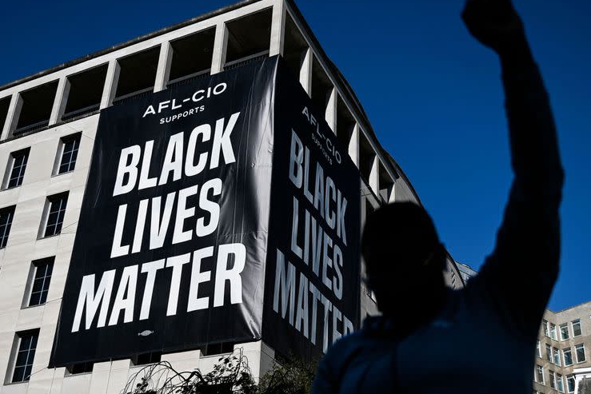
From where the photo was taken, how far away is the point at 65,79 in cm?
3711

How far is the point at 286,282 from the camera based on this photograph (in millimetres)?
24819

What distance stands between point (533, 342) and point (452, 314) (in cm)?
19

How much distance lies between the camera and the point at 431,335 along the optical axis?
1693 millimetres

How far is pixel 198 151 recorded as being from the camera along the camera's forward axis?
89.6 ft

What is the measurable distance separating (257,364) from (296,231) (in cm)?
518

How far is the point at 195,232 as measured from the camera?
2520 centimetres

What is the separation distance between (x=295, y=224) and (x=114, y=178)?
7650 mm

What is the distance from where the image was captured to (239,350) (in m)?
23.3

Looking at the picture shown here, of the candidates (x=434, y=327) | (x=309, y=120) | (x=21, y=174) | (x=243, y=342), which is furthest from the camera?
(x=21, y=174)

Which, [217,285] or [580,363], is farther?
[580,363]

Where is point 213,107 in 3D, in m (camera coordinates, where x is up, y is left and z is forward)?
(3.33, 3.04, 28.12)

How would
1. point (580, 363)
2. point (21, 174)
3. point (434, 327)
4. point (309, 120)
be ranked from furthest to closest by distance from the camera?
1. point (580, 363)
2. point (21, 174)
3. point (309, 120)
4. point (434, 327)

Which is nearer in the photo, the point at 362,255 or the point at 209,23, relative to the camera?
the point at 362,255

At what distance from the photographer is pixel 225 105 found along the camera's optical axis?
27938mm

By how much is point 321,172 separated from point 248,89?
4335 mm

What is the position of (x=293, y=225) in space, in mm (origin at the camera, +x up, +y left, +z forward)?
(-991, 55, 26018)

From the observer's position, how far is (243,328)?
898 inches

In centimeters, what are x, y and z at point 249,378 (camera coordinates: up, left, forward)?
(-419, 105, 1745)

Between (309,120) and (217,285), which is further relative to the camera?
(309,120)

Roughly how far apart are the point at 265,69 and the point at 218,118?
2561 mm

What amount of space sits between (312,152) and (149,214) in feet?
21.8

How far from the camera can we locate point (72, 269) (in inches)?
1095
